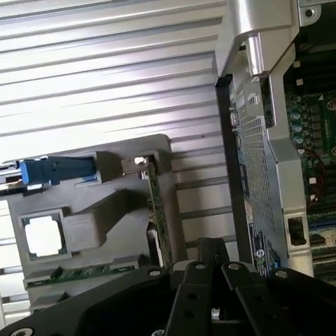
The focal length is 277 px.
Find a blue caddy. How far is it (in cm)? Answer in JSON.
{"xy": [58, 170], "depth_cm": 23.2}
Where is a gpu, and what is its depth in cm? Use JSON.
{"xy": [156, 211], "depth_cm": 27.8}
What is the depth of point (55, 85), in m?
0.353
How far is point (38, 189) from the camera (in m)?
0.351
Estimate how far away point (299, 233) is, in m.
0.190
